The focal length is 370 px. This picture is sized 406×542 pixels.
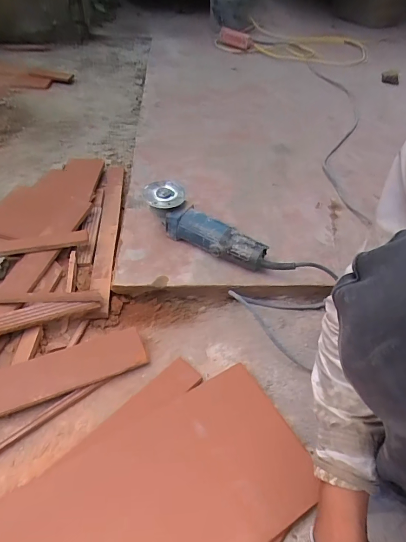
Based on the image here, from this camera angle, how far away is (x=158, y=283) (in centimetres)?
68.6

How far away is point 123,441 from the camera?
523mm

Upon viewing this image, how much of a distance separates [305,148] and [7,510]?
99.7cm

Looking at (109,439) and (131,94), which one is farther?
(131,94)

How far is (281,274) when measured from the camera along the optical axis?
2.326 feet

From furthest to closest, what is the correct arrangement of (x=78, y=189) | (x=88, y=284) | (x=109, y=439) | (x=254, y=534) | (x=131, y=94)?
(x=131, y=94) → (x=78, y=189) → (x=88, y=284) → (x=109, y=439) → (x=254, y=534)

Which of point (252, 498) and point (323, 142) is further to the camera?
point (323, 142)

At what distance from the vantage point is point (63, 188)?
2.774ft

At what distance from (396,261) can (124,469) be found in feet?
1.538

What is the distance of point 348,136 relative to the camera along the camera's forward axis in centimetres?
110.2

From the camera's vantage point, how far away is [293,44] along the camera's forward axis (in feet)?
5.673

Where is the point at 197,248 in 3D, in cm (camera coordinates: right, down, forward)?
(-1.1, -4.5, 74.0)

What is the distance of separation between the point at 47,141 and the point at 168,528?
1.021 m

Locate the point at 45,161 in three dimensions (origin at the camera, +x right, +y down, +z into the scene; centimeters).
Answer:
(-43.4, -30.1, 101.6)

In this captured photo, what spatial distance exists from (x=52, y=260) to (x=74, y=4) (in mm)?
1123

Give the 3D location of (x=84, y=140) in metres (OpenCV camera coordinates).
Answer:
(-0.349, -0.384, 1.089)

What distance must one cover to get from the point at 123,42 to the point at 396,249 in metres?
1.732

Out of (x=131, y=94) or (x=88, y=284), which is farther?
(x=131, y=94)

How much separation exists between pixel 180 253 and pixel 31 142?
65.6cm

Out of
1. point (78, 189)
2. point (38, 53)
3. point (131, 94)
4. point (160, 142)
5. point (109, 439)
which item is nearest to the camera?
point (109, 439)

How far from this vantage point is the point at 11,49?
1479 millimetres

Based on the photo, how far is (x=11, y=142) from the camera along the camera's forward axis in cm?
107.6

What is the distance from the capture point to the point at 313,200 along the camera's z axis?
0.878 metres
